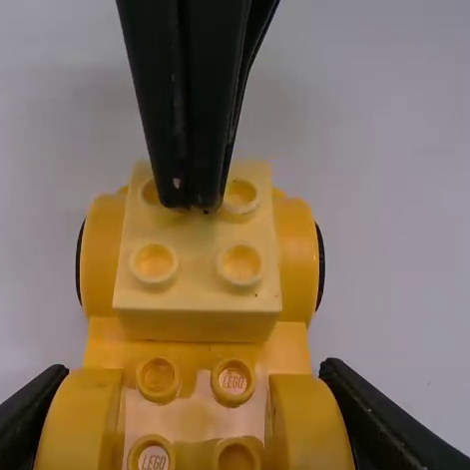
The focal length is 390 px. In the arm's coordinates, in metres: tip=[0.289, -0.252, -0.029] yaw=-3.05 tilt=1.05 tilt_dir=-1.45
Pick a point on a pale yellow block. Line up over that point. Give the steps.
Pale yellow block: at (199, 309)
Spot straight below the gripper: (194, 384)
Offset right in the image: about 0.003 m
Offset up in the image: about 0.006 m
Image right, in the arm's axes = (cos(yaw), sin(yaw)) = (cos(-3.05), sin(-3.05)) = (-0.996, -0.091)
Image up, in the arm's axes = (-sin(yaw), cos(yaw)) = (0.091, -0.996)
Move = offset right * image right + offset up * image up = 0.003 * (-0.996, -0.091) + 0.006 * (0.091, -0.996) = (-0.002, -0.006) m
Target = tip + move = (0.289, -0.252) + (-0.002, -0.006) = (0.287, -0.258) m
Length of the move = sqrt((-0.002)^2 + (-0.006)^2) = 0.006 m
Lined up to begin with (within 0.02 m)? 0.006 < 0.02, so yes
